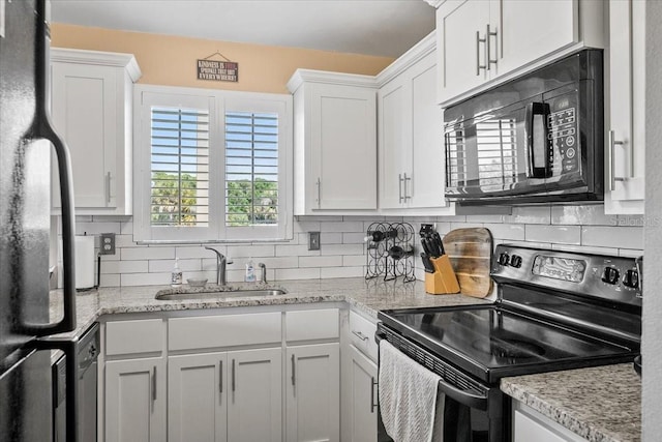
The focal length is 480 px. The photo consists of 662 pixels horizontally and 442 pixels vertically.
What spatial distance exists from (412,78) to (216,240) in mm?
1520

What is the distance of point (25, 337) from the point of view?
0.68m

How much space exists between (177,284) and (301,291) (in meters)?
0.77

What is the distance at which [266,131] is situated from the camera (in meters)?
3.11

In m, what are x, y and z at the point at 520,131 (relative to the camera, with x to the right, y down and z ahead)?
(0.63, -0.30, 1.60)

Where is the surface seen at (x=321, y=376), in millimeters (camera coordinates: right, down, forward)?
(-52, 825, 2557)

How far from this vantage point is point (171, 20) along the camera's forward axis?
2.75 metres

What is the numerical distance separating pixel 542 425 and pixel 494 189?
0.89 m

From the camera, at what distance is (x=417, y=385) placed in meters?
1.57

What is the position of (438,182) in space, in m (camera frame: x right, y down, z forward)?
(0.51, -0.18, 2.29)

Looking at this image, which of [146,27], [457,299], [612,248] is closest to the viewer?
[612,248]

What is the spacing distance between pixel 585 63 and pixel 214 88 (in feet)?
7.39

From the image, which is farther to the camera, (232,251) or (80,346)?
(232,251)

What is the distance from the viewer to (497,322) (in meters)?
1.88

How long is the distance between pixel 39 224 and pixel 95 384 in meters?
1.73

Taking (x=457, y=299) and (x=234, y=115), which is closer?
(x=457, y=299)

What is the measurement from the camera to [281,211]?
3152 mm

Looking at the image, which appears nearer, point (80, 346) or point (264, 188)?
point (80, 346)

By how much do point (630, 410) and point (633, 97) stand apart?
29.3 inches

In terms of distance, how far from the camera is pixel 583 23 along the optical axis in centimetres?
135

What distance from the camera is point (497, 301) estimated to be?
85.2 inches

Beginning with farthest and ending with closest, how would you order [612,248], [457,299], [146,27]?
[146,27]
[457,299]
[612,248]

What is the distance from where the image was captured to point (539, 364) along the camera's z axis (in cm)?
129
